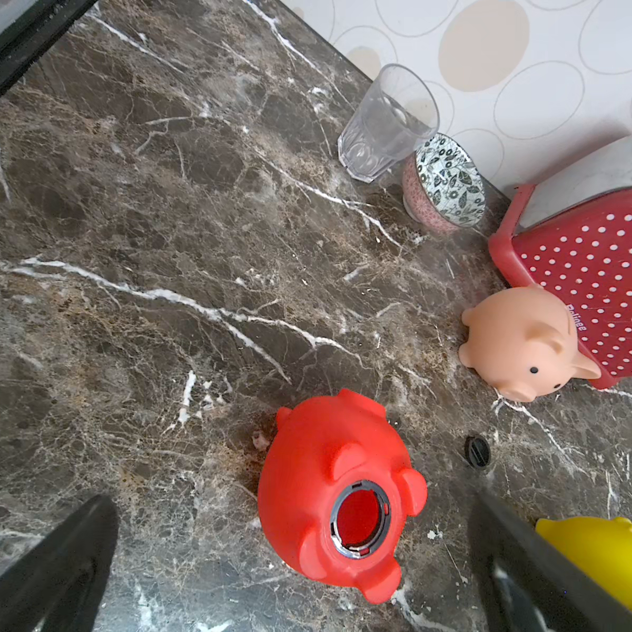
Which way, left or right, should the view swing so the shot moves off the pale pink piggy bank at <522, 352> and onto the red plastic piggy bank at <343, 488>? left
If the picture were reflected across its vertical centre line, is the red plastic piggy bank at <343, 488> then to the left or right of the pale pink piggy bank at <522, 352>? right
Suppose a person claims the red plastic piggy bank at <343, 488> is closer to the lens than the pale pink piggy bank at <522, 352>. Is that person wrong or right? right
